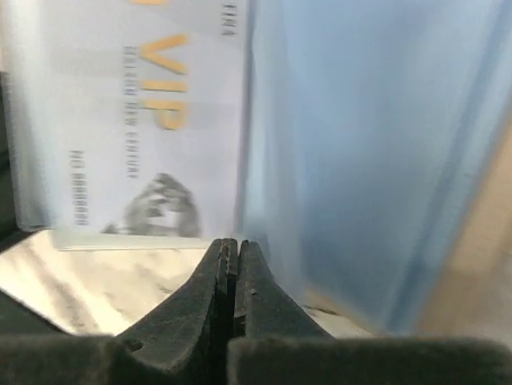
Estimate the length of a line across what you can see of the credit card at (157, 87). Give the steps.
Physical size ~ 5.4 cm
Opposite edges: (49, 87), (244, 87)
Size in the image = 244 - 49 = 195 px
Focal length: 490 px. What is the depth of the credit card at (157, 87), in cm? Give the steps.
Distance = focal length * physical size / size in the image = 490 * 5.4 / 195 = 13.6 cm
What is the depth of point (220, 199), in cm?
15.1
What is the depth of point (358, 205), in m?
0.13
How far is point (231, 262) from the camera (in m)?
0.12
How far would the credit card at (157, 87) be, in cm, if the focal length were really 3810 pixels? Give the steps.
Distance = focal length * physical size / size in the image = 3810 * 5.4 / 195 = 105.5 cm
